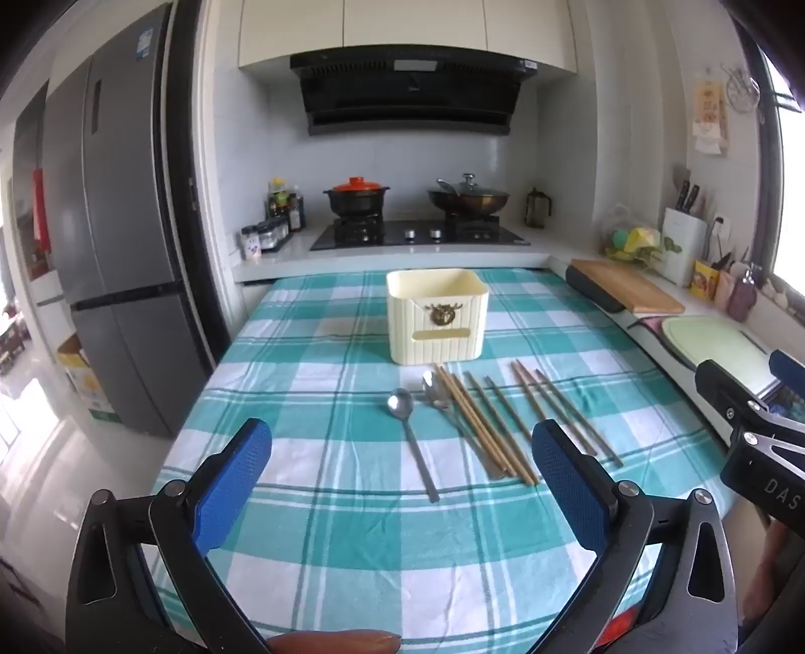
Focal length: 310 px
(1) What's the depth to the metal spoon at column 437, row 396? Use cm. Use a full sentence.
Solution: Looking through the camera, the metal spoon at column 437, row 396 is about 43.9 cm away.
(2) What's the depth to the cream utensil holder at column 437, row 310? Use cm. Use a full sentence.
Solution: Looking through the camera, the cream utensil holder at column 437, row 310 is about 47.3 cm away.
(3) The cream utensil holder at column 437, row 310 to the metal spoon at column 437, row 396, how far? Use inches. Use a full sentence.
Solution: Going straight from the cream utensil holder at column 437, row 310 to the metal spoon at column 437, row 396 covers 5.1 in.
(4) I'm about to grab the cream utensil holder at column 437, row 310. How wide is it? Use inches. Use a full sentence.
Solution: The estimated width of the cream utensil holder at column 437, row 310 is 6.2 in.
